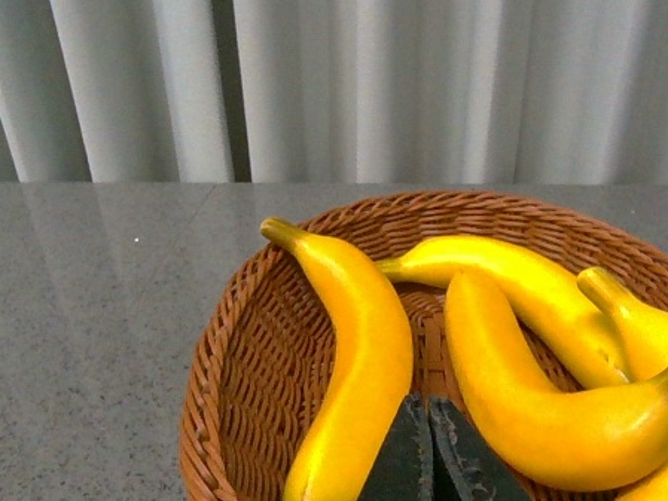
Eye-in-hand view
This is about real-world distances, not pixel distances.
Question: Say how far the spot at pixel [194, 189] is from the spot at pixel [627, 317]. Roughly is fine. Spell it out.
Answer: four hundred fifty-five millimetres

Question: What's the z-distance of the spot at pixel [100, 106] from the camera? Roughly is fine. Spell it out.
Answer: six hundred seventeen millimetres

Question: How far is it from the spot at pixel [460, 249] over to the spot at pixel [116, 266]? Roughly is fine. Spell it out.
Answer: two hundred sixty-nine millimetres

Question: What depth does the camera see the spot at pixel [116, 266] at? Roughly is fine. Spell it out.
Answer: four hundred seventy-four millimetres

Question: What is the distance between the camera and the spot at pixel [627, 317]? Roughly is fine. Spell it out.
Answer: two hundred seventy millimetres

